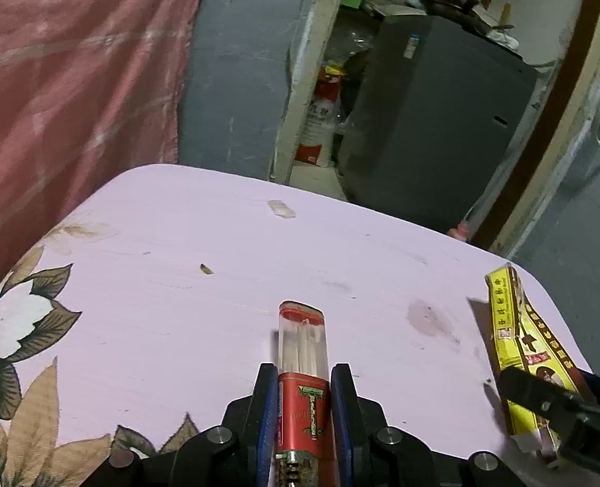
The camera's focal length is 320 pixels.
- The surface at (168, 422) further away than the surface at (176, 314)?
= no
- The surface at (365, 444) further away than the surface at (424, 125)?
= no
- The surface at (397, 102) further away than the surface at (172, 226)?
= yes
